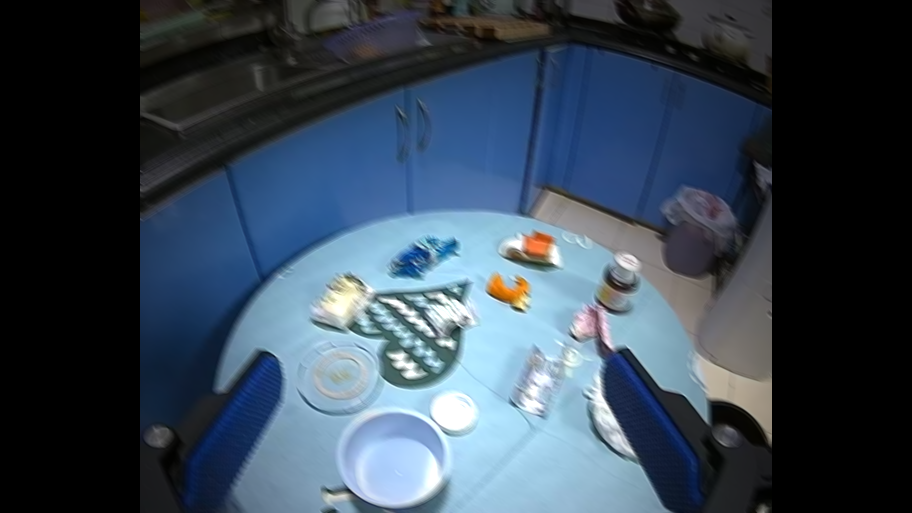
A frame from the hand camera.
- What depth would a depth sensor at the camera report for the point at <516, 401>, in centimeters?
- 35.7 cm
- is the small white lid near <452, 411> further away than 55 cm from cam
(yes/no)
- no
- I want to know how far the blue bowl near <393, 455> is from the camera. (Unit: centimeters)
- 29.9 cm
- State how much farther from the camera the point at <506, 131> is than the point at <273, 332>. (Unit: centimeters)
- 73.4 cm
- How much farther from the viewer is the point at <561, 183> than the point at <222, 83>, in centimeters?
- 107.2 cm
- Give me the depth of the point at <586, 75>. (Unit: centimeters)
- 143.8 cm
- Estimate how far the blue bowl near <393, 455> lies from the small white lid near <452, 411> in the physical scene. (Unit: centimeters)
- 7.4 cm
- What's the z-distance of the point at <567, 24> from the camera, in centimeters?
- 174.4 cm
